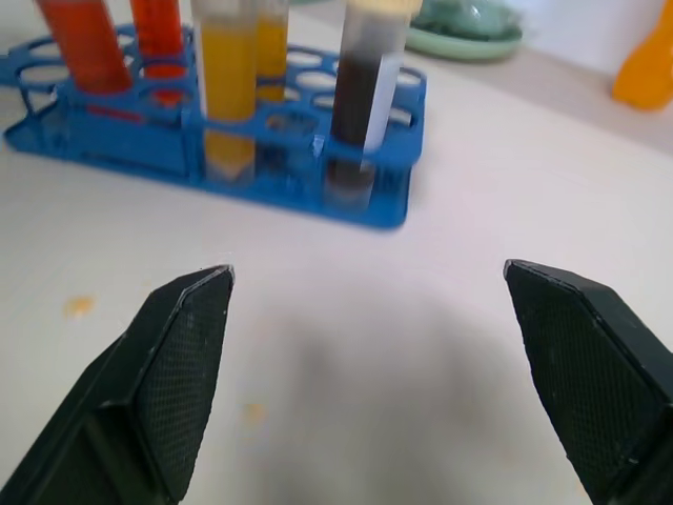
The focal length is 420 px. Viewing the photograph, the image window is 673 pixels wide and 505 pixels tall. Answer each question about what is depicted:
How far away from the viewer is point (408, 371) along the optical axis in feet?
0.515

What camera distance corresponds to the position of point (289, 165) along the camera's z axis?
0.791 ft

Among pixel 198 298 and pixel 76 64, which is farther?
pixel 76 64

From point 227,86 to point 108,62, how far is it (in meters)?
0.075

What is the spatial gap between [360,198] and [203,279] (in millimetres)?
157

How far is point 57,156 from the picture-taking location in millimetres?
244

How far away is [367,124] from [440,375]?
0.123 meters

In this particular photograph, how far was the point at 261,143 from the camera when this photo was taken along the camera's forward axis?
243mm

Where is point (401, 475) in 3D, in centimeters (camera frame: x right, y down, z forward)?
(2.2, 7.0, 13.0)

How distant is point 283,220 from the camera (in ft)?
0.759

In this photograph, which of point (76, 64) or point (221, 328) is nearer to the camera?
point (221, 328)

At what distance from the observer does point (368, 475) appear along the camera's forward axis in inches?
5.15

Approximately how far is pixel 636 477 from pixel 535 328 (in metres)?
0.031

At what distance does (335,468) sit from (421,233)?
138 mm

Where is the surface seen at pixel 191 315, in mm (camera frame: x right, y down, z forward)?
(-25, 11, 75)

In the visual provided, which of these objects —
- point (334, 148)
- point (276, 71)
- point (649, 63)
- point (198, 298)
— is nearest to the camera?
point (198, 298)

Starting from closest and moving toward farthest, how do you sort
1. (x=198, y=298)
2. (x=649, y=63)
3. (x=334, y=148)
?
1. (x=198, y=298)
2. (x=334, y=148)
3. (x=649, y=63)

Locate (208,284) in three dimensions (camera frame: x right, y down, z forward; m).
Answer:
(-0.024, 0.007, 0.084)

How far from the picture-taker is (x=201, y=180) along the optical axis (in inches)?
9.36

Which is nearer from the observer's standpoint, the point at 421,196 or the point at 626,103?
the point at 421,196

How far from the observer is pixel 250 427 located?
0.456 feet

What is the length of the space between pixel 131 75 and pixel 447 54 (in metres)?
0.362

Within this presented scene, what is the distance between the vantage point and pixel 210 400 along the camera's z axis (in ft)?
0.276
